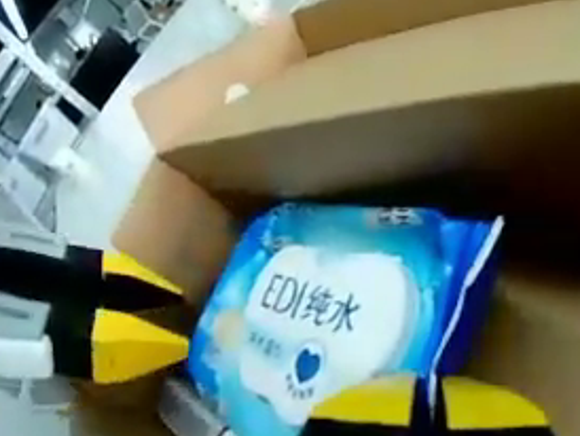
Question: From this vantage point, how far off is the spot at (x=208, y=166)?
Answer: Maybe 24.8 centimetres.

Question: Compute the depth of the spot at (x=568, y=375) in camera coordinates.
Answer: The camera is 13.3 centimetres from the spot at (x=568, y=375).

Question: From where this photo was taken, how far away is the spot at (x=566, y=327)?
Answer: 14.1 centimetres or so.

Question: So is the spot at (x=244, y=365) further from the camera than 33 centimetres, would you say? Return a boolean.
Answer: False

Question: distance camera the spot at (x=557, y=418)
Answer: Roughly 12.8 centimetres from the viewpoint.

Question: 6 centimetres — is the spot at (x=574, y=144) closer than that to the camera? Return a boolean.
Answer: False

